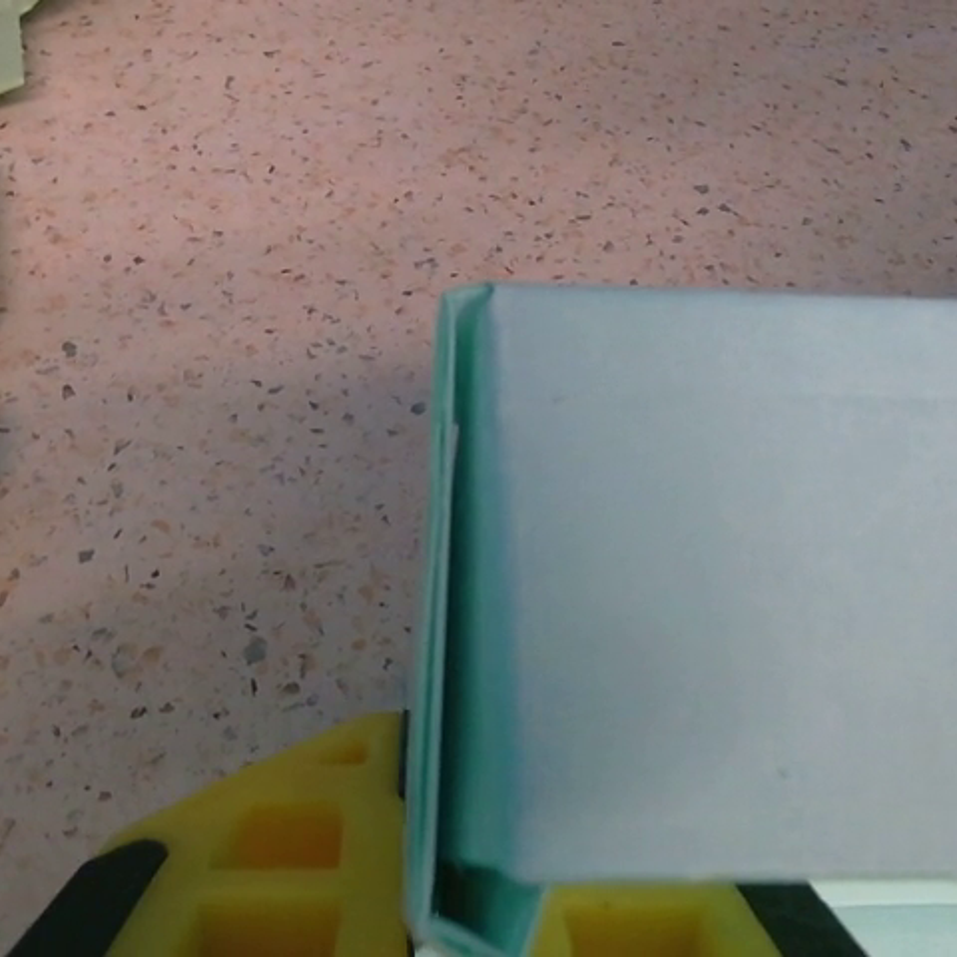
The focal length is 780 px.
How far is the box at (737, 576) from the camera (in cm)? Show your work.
Physical size ≈ 3.8 cm
Edges: (737, 294), (737, 880)
Apparent size = 880 − 294 = 586 px
Distance = focal length × physical size / apparent size = 780 × 3.8 / 586 = 5.1 cm
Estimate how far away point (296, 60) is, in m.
0.233
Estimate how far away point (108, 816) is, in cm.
12.7
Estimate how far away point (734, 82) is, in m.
0.242
